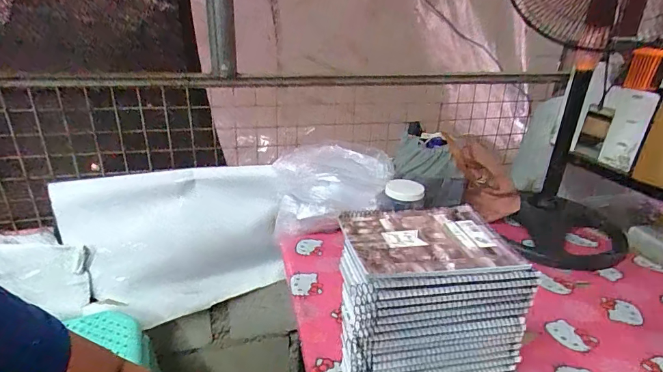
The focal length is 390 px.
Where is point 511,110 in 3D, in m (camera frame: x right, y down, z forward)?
(0.585, -0.247, 1.259)

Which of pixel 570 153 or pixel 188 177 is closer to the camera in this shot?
pixel 188 177

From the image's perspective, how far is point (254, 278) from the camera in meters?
1.121

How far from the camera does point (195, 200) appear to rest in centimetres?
103.0

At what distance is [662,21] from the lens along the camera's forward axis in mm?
912

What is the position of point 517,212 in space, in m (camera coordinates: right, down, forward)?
(0.522, 0.075, 1.086)

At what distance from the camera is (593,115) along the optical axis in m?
1.106

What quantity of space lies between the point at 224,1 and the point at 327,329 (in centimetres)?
71.2

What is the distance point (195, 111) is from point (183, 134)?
0.226ft

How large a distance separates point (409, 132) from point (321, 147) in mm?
246

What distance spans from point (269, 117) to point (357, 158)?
25.7 cm

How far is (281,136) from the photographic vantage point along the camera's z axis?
1.059 m

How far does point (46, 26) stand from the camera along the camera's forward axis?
0.907 metres

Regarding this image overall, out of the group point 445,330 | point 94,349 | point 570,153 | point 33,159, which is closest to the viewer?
point 94,349

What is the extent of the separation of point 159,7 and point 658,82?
1.397 m

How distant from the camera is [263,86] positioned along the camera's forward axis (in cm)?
94.7

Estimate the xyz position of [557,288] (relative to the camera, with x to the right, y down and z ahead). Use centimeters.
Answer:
(49.6, 22.5, 85.0)

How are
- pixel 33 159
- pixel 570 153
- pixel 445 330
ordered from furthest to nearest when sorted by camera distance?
pixel 570 153 > pixel 33 159 > pixel 445 330

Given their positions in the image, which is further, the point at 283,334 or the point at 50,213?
the point at 283,334

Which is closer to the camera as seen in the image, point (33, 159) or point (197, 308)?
point (33, 159)

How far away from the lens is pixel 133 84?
2.887 ft

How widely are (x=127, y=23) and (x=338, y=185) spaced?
2.207ft

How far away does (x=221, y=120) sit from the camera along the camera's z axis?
0.999 metres
